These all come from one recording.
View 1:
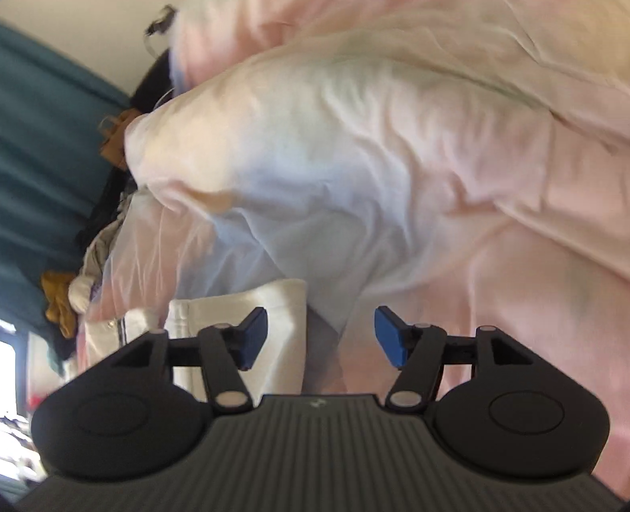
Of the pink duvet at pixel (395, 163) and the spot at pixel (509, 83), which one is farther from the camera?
The pink duvet at pixel (395, 163).

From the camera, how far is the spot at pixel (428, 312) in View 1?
Around 16.4 cm.

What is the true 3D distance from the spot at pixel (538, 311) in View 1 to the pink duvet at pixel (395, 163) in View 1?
Around 12.9 cm.

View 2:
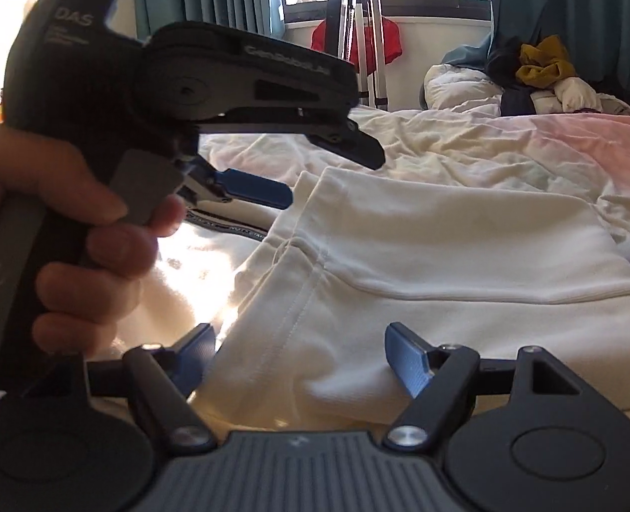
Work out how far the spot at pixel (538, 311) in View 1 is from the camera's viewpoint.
Around 11.5 cm.

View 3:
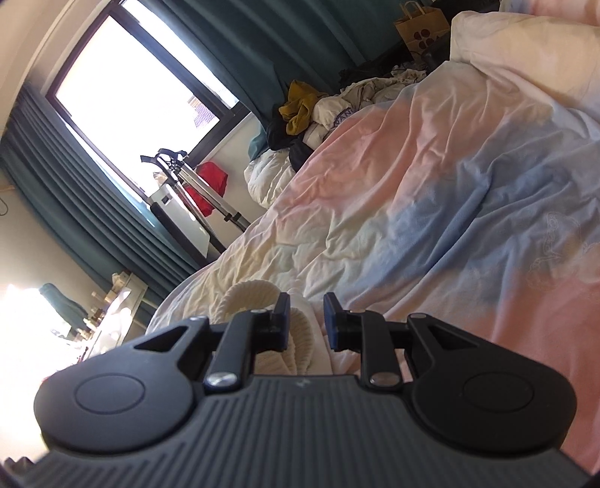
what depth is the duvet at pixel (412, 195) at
Around 35.8 cm.

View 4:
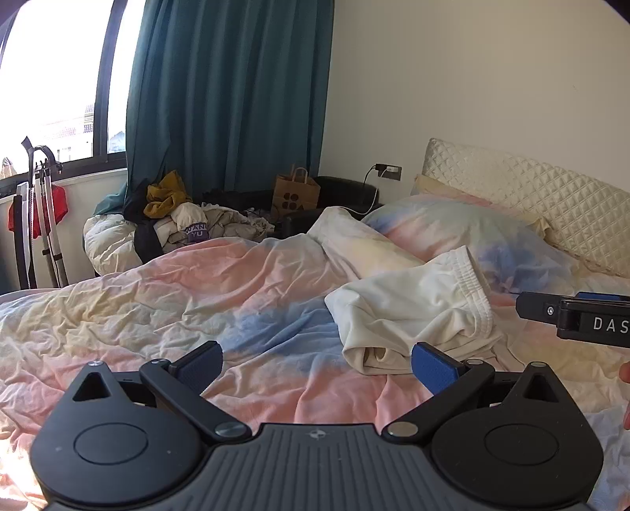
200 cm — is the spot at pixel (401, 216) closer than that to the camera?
Yes.

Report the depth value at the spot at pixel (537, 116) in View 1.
Around 11.4 cm.

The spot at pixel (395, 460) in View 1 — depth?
Around 4.1 cm.

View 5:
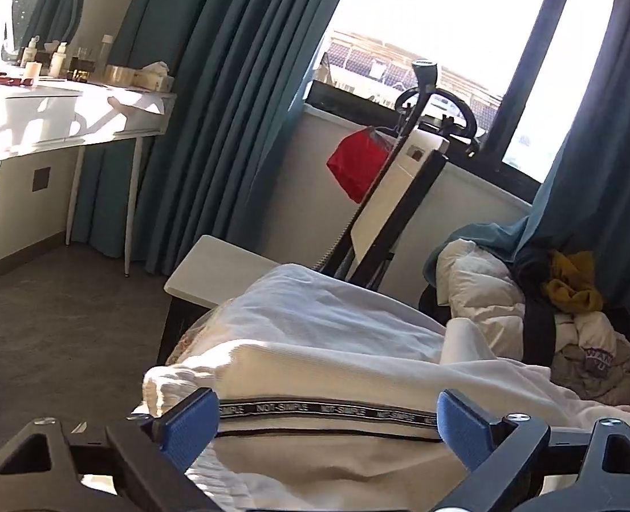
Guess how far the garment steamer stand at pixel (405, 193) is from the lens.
Around 88.8 cm.

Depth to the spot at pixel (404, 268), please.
Around 163.5 cm.

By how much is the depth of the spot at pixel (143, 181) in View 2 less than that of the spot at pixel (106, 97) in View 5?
95.7 cm.

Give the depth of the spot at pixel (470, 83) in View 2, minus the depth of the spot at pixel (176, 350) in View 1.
97.4 cm.

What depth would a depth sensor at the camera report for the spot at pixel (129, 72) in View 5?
Around 128.9 cm.

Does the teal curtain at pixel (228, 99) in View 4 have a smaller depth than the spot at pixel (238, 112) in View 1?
No.

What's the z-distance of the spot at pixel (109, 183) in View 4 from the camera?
Around 136.0 cm.

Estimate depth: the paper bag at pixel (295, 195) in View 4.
Around 185.2 cm.

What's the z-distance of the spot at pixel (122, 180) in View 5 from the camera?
Around 164.9 cm.

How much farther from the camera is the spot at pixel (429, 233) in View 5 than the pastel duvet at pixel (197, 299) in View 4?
94.9 cm.

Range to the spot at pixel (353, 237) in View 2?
Around 25.8 cm.

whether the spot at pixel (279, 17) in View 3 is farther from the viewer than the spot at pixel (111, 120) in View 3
No.

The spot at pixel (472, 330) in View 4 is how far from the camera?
Around 46.5 cm.

